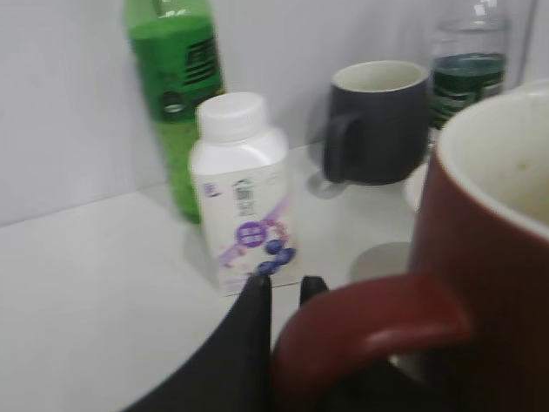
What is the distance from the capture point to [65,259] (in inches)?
13.17

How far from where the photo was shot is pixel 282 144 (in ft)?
0.802

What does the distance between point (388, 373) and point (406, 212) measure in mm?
268

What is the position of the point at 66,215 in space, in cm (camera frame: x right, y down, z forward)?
(-18.6, 0.8, 38.6)

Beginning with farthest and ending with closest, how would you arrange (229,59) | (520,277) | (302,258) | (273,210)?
(229,59) → (302,258) → (273,210) → (520,277)

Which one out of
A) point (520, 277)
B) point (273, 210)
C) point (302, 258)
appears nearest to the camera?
point (520, 277)

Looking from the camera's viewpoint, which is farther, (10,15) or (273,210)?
(10,15)

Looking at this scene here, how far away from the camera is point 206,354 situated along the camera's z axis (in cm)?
8.0

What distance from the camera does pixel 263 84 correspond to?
1.271 feet

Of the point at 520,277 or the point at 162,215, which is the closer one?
the point at 520,277

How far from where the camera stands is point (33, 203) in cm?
38.1

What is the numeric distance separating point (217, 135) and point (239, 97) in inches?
1.07

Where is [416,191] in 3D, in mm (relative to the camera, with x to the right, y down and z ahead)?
(70, -7, 211)

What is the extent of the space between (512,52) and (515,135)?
0.386 meters

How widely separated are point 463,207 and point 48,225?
1.252 ft

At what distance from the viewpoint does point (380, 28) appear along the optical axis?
15.43 inches

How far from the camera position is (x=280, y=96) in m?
0.399

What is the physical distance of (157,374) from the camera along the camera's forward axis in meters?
0.238

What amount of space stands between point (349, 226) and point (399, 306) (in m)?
0.256

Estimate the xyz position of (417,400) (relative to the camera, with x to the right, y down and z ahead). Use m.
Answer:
(0.021, 0.029, 0.065)

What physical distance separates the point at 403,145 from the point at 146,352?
22.8 centimetres

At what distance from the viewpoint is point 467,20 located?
0.307 m

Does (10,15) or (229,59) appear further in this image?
(229,59)
